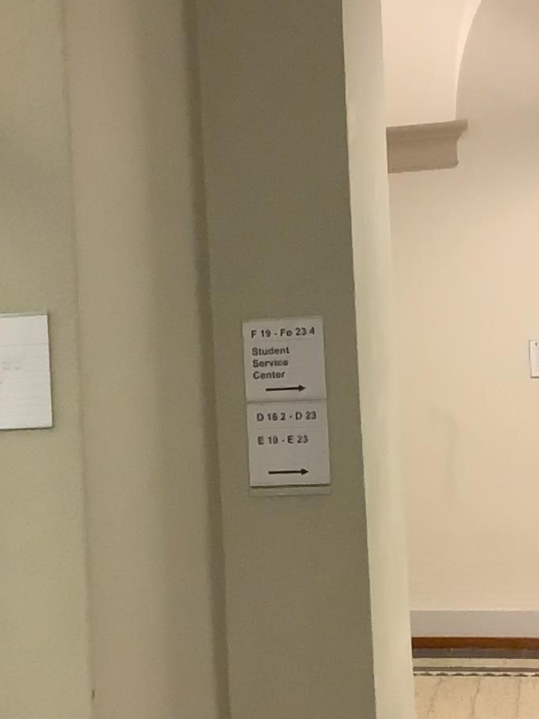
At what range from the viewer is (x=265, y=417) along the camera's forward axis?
3214mm

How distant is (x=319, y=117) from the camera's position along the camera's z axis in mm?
3205

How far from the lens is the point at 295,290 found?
3228 millimetres

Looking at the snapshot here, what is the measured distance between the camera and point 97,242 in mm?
2484

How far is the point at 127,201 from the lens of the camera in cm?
264

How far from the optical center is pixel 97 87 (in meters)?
2.52

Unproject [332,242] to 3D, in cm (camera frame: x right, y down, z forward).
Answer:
(16, -29, 323)

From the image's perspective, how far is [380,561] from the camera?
330 cm

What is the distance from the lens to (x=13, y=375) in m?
2.35

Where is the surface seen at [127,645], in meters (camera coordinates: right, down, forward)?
(-0.28, 0.56, 2.52)

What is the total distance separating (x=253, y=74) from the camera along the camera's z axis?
325cm

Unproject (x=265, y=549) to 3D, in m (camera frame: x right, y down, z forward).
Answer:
(-0.01, 0.48, 3.23)
